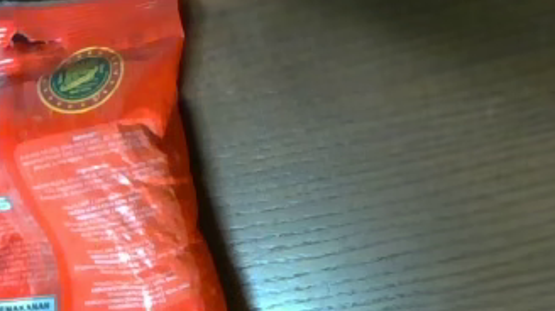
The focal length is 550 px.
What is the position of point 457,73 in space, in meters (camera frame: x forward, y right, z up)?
(0.199, 0.066, 0.030)

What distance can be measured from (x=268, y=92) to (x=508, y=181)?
0.315 ft

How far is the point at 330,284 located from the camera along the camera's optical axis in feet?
0.69

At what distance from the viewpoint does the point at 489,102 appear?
199mm

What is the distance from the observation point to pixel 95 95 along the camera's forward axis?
182 millimetres

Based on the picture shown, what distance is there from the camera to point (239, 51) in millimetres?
206

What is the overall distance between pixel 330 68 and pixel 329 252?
0.229 ft

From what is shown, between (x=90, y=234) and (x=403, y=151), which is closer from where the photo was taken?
(x=90, y=234)

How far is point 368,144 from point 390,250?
1.65 inches

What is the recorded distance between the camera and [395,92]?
20.2cm

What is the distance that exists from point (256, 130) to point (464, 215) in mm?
85

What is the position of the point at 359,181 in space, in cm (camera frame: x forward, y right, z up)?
(20.6, 3.1, -1.0)

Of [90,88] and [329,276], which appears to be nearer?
[90,88]

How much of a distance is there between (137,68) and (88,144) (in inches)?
1.18

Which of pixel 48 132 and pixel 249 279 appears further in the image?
pixel 249 279

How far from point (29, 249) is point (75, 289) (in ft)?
0.07

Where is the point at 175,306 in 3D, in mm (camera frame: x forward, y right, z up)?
(186, -34, -51)

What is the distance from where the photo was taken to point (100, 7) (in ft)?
0.65

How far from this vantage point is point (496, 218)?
203 mm

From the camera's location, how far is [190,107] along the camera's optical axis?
210mm

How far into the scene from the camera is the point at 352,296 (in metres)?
0.21
